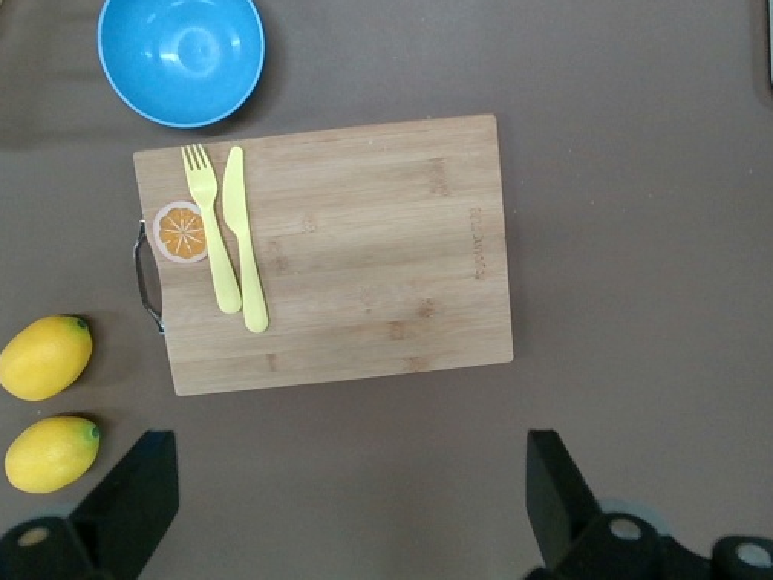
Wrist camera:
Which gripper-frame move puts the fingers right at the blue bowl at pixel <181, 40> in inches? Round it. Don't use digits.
Left seven inches / up seven inches / forward fifteen inches.
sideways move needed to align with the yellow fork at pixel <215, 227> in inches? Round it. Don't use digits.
Left six inches.
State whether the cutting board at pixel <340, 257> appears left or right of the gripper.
Left.
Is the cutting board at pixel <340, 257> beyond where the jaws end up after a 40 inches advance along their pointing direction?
No.
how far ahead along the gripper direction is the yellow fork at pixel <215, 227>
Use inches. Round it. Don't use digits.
Fifteen inches.
